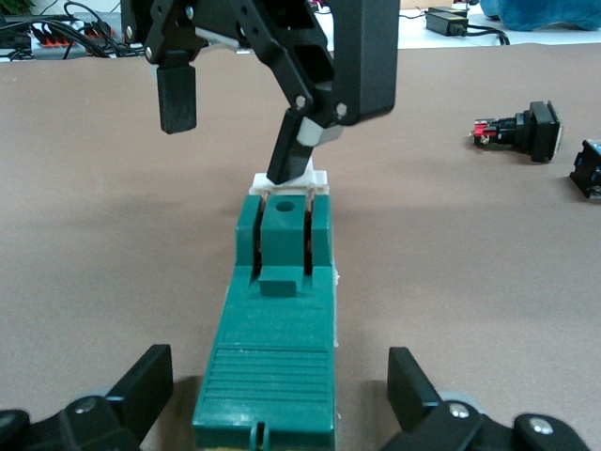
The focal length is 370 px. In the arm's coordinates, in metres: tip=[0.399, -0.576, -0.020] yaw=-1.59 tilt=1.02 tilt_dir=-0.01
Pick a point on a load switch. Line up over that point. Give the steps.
Load switch: at (277, 349)
Going straight down, the gripper lands at: (280, 367)
Error right in the image ≈ 0.002 m
Error up in the image ≈ -0.020 m, after correcting for the viewing angle (in raw pixels, the point is above the landing spot)
Image right, in the arm's axes = (cos(yaw), sin(yaw)) = (cos(-1.59), sin(-1.59)) = (-0.019, -1.000)
Image up, in the arm's axes = (-sin(yaw), cos(yaw)) = (1.000, -0.019)
Move = error right * image right + error up * image up = 0.002 * (-0.019, -1.000) + (-0.020) * (1.000, -0.019) = (-0.020, -0.002) m
Target = tip + move = (0.399, -0.576) + (-0.020, -0.002) = (0.379, -0.578) m
Length of the move = sqrt((-0.020)^2 + (-0.002)^2) = 0.02010 m
Lined up to begin with (within 0.02 m)? 0.02010 >= 0.02, so no
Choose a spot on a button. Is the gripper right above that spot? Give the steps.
Button: at (521, 130)
Going straight down, the gripper lands at: (280, 367)
Error right in the image ≈ 0.191 m
Error up in the image ≈ 0.192 m
Image right, in the arm's axes = (cos(yaw), sin(yaw)) = (cos(-1.59), sin(-1.59)) = (-0.019, -1.000)
Image up, in the arm's axes = (-sin(yaw), cos(yaw)) = (1.000, -0.019)
Move = error right * image right + error up * image up = 0.191 * (-0.019, -1.000) + 0.192 * (1.000, -0.019) = (0.188, -0.195) m
Target = tip + move = (0.399, -0.576) + (0.188, -0.195) = (0.587, -0.771) m
Length of the move = sqrt(0.188^2 + (-0.195)^2) = 0.271 m
Lined up (within 0.02 m)? 0.271 >= 0.02, so no
